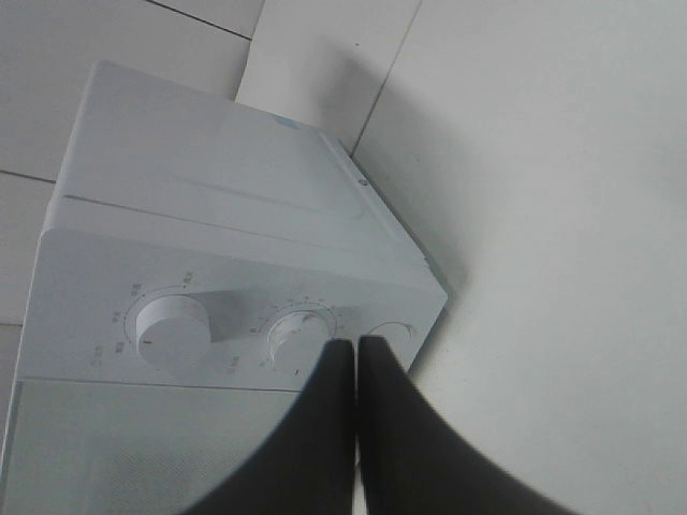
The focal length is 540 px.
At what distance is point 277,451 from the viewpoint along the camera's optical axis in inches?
2.92

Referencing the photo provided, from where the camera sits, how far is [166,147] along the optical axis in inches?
13.45

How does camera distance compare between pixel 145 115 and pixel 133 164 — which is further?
pixel 145 115

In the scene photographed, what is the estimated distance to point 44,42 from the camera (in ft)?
2.722

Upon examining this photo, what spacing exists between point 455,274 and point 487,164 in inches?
3.06

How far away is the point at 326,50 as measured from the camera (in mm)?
713

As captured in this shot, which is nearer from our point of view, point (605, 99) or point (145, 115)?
point (605, 99)

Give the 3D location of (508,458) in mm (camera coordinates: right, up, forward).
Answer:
(88, -117, 289)

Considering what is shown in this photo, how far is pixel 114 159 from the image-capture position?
30.0cm

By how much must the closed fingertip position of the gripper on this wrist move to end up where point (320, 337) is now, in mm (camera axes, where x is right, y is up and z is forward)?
(-14, -26, 189)

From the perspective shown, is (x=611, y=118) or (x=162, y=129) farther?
(x=162, y=129)

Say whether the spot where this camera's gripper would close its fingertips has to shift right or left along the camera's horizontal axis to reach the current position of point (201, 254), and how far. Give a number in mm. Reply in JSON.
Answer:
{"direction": "left", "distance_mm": 72}

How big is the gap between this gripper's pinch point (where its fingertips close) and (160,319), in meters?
0.177

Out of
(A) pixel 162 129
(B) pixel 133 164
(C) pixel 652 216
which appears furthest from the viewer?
(A) pixel 162 129

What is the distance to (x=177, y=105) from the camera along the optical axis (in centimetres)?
41.5

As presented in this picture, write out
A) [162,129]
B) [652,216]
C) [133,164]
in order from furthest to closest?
1. [162,129]
2. [133,164]
3. [652,216]

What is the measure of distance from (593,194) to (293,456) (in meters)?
0.259

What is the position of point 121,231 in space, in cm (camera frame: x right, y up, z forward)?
(-10.5, 0.4, 25.5)

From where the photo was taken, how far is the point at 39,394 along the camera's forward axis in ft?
0.944

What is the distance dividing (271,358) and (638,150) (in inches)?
9.05

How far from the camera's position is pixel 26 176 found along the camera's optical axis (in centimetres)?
92.8

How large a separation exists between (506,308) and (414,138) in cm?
19.5

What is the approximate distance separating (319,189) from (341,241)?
7.0 cm

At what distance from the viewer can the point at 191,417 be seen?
33.6cm

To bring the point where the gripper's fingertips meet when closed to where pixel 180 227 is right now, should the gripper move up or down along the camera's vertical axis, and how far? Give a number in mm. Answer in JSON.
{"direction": "up", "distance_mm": 37}

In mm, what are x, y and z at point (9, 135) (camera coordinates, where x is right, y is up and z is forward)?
(-543, 167, 881)

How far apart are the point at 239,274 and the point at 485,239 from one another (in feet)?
0.529
